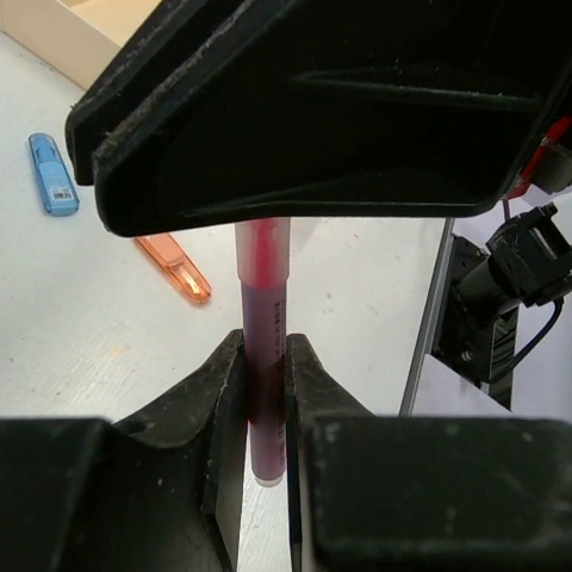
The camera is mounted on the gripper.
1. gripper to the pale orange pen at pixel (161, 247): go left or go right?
Left.
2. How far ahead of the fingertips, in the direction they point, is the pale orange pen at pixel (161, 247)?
Roughly 20.0 cm.
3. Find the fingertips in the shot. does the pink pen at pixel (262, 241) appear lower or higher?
Higher.
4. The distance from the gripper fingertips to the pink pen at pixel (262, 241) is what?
Roughly 5.0 cm.
